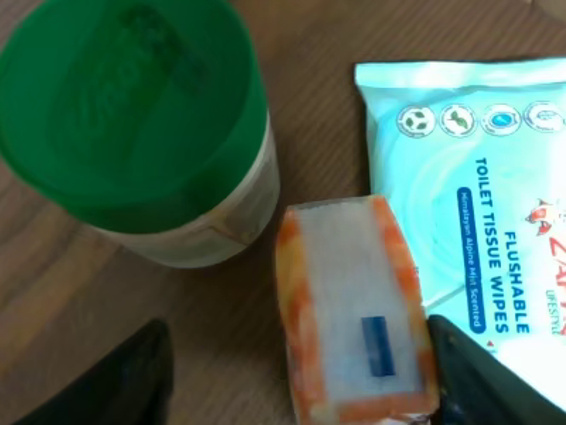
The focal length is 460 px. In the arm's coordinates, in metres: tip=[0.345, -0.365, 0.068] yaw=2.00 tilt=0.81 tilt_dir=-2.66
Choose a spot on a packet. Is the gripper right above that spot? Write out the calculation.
Packet: pixel (471, 135)
Spot straight below the gripper: (289, 358)
Error right in the image ≈ 0.064 m
Error up in the image ≈ 0.080 m
Image right, in the arm's axes = (cos(yaw), sin(yaw)) = (cos(2.00), sin(2.00)) = (-0.416, 0.909)
Image up, in the arm's axes = (-sin(yaw), cos(yaw)) = (-0.909, -0.416)
Move = error right * image right + error up * image up = 0.064 * (-0.416, 0.909) + 0.080 * (-0.909, -0.416) = (-0.099, 0.025) m
Goal = tip + move = (0.345, -0.365) + (-0.099, 0.025) = (0.246, -0.340) m
Length of the move = sqrt((-0.099)^2 + 0.025^2) = 0.102 m
Lined up (within 0.02 m)? 0.102 >= 0.02, so no
